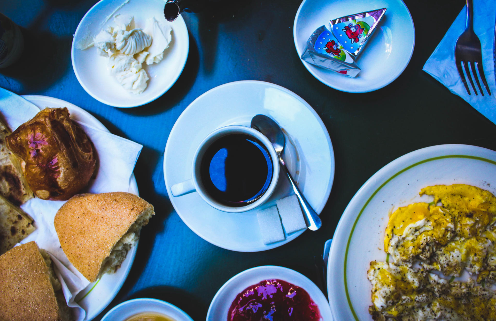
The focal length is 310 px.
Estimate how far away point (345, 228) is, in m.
0.274
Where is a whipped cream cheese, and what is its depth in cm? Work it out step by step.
Location: (130, 49)
Edge pixels: (78, 48), (170, 42)
Span in pixels = sqrt((170 - 78)^2 + (48 - 42)^2) = 92 px
True span ≈ 9.3 cm
Distance = focal length * true span / span in pixels = 310 * 9.3 / 92 = 31.3 cm
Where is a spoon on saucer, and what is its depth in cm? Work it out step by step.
Location: (279, 146)
Edge pixels: (261, 115), (317, 229)
Span in pixels = sqrt((317 - 261)^2 + (229 - 115)^2) = 127 px
True span ≈ 11.4 cm
Distance = focal length * true span / span in pixels = 310 * 11.4 / 127 = 27.8 cm
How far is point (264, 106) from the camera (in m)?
0.281
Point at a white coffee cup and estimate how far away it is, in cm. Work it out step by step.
Location: (197, 164)
Edge pixels: (171, 192), (274, 150)
Span in pixels = sqrt((274 - 171)^2 + (192 - 150)^2) = 111 px
True span ≈ 9.0 cm
Distance = focal length * true span / span in pixels = 310 * 9.0 / 111 = 25.1 cm
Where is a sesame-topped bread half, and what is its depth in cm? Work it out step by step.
Location: (100, 229)
Edge pixels: (65, 254), (144, 199)
Span in pixels = sqrt((144 - 65)^2 + (254 - 199)^2) = 96 px
True span ≈ 8.8 cm
Distance = focal length * true span / span in pixels = 310 * 8.8 / 96 = 28.4 cm
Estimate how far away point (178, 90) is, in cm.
32.9
